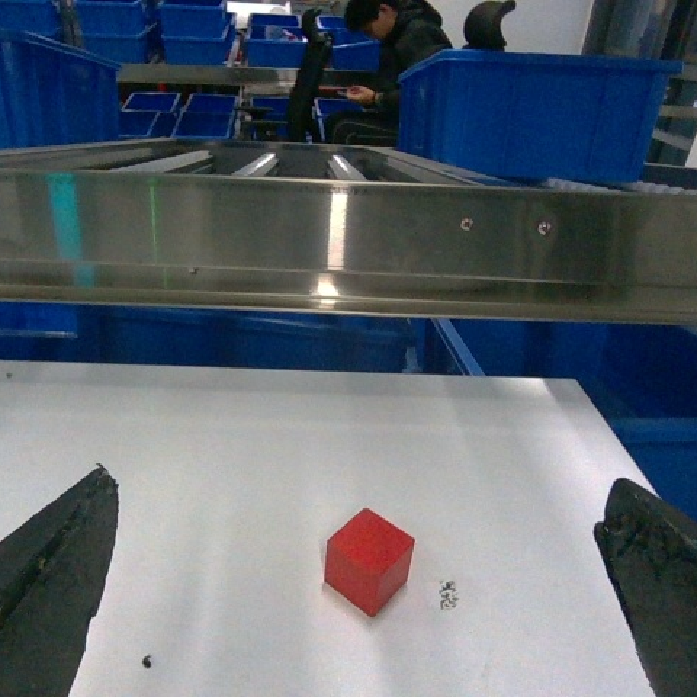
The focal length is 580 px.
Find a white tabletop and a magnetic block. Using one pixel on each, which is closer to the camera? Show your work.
White tabletop: pixel (195, 437), depth ≈ 45.2 cm
Magnetic block: pixel (368, 561), depth ≈ 30.8 cm
Compare the depths: 30.8 < 45.2
Answer: magnetic block
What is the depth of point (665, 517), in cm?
8.5
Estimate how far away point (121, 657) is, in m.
0.298
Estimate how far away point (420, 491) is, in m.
0.407
